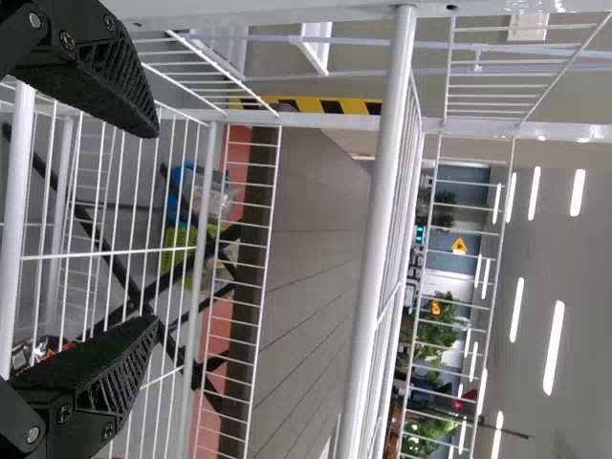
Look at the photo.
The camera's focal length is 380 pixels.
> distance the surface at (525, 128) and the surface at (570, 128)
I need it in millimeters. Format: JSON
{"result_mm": 40}
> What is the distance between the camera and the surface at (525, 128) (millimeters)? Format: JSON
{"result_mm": 392}
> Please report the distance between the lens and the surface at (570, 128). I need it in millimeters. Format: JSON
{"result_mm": 376}
